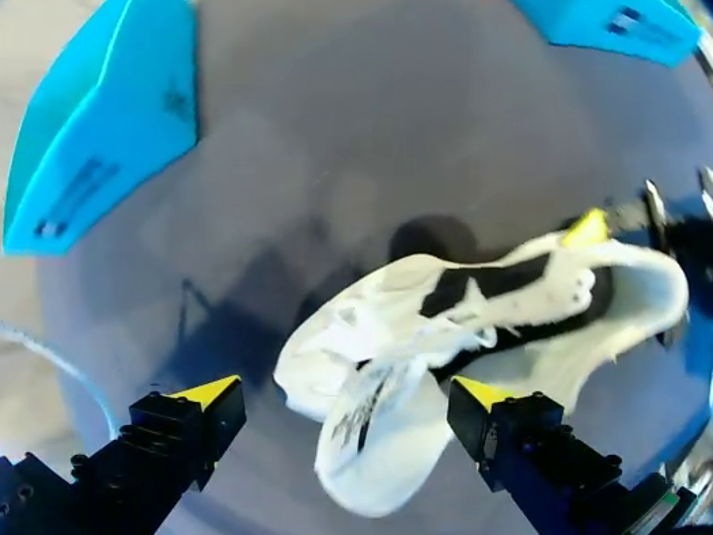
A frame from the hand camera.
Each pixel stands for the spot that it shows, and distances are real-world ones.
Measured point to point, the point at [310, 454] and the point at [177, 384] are 168 mm apart.
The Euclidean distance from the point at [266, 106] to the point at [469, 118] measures 189 mm.
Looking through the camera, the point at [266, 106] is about 240 mm away.
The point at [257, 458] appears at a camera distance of 247 mm.
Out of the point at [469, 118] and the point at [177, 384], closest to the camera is the point at [469, 118].
